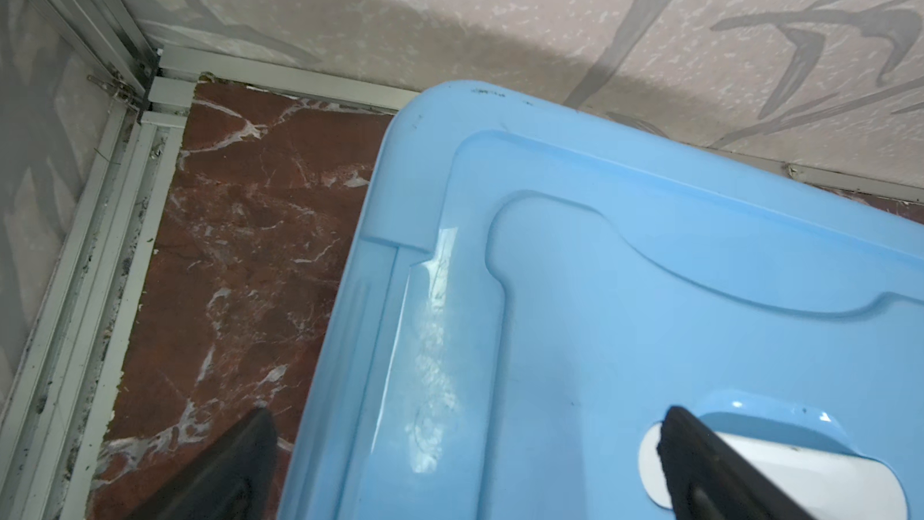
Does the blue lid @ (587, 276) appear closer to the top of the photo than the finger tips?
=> Yes.
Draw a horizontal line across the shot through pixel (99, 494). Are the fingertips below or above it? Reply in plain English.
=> The fingertips appear above pixel (99, 494) in the shot.
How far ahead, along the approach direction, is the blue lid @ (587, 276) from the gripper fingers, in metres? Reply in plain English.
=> The along-axis distance from the fingertips to the blue lid @ (587, 276) works out to 0.058m.
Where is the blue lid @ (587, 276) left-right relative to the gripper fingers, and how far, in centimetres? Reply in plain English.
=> The lateral shift required before the jaws line up with the blue lid @ (587, 276) is 4.6cm right.
